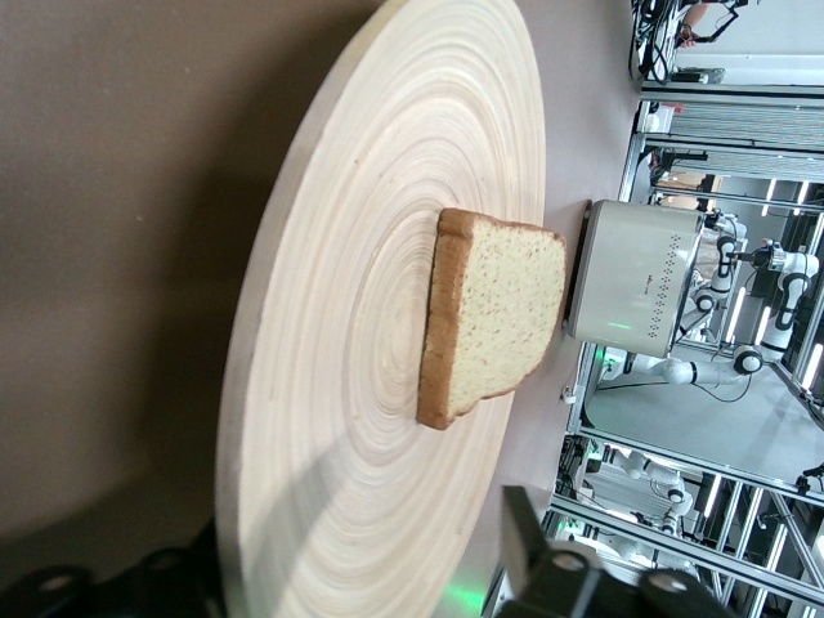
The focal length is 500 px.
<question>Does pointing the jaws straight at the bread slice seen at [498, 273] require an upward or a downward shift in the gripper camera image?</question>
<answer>Up</answer>
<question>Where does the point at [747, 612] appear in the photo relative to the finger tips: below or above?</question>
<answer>Below</answer>
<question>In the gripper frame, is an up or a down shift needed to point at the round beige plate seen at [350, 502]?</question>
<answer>Down</answer>
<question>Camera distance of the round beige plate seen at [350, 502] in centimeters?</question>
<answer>Approx. 22.1 centimetres</answer>
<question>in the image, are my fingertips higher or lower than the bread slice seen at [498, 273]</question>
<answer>Lower</answer>
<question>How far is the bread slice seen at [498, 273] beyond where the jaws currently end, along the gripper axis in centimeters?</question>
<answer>Approx. 11.5 centimetres</answer>
